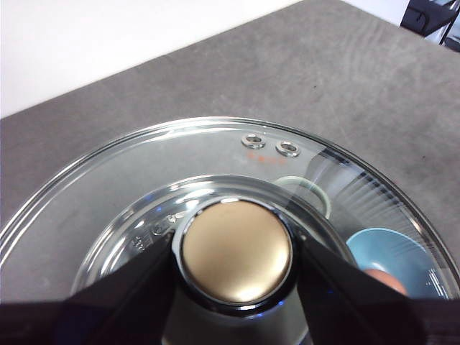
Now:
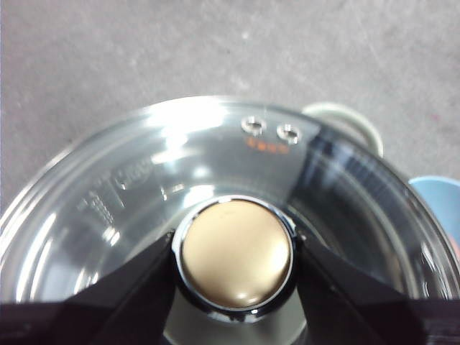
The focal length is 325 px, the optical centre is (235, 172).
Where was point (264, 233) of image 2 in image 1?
moved
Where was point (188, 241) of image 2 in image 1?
moved
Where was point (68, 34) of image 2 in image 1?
[113, 125]
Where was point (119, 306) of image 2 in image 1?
on the gripper
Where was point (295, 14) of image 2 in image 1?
[283, 106]
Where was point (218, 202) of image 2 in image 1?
moved
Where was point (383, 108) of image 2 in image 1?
hidden
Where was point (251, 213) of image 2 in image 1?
moved
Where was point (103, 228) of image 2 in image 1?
hidden
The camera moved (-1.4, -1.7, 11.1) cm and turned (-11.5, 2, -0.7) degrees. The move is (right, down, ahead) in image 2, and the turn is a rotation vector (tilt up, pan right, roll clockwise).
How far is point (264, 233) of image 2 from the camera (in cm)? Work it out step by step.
Same point in image 1: it moved, so can't triangulate
Estimated depth ≈ 10.8 cm
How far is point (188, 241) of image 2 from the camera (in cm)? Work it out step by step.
Same point in image 1: it moved, so can't triangulate
Estimated depth ≈ 10.7 cm
